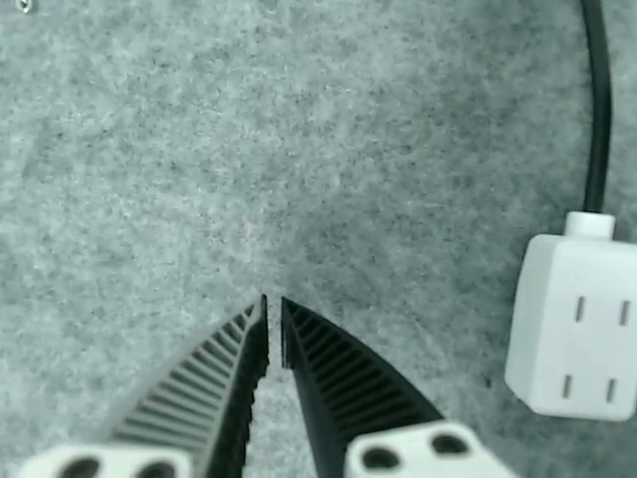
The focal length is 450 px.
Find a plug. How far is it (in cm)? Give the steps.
Position in the image: (571, 358)
Endpoints: (570, 212), (570, 416)
Apparent size = 416 - 212 = 204 px
Real size ≈ 5.6 cm
Depth = focal length · real size / apparent size = 450 · 5.6 / 204 = 12.4 cm
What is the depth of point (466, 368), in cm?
14.0
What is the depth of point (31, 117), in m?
0.14
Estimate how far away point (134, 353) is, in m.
0.14
